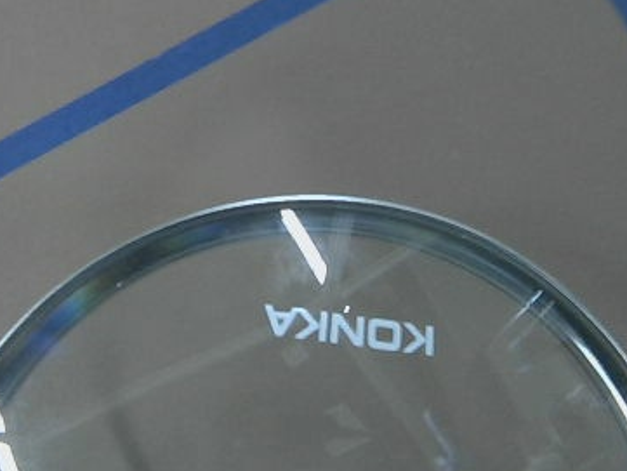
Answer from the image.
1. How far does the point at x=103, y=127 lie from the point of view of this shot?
roughly 9.4 in
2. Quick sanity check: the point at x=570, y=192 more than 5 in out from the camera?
yep
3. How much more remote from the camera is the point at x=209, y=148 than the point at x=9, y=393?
roughly 1.5 in
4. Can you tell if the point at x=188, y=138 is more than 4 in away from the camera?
yep
